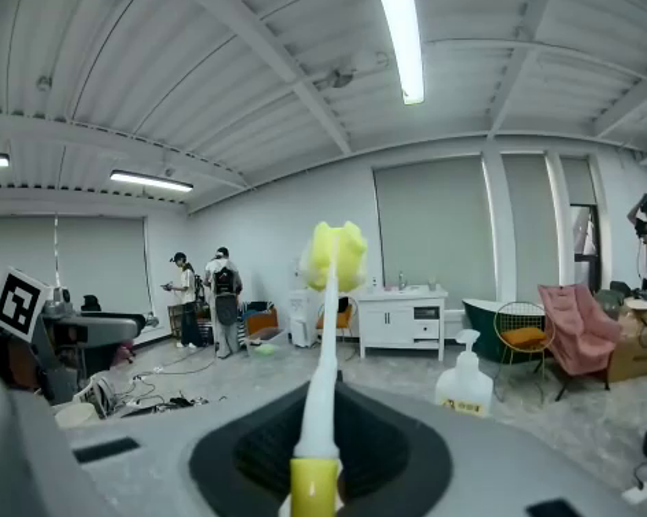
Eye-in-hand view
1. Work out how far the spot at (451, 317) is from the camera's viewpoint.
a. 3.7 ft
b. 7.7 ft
b
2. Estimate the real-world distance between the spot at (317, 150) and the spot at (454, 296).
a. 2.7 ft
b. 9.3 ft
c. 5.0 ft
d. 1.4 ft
b
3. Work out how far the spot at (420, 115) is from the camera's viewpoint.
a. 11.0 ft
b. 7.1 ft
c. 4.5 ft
b
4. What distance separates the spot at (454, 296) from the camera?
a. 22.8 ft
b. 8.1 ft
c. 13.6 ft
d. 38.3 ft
b
